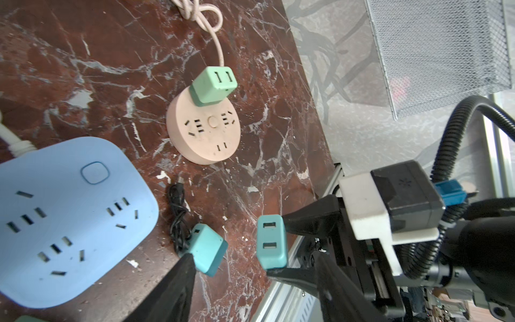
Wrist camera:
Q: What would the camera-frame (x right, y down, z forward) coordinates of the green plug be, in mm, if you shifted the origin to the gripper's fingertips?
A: [-45, -130, 106]
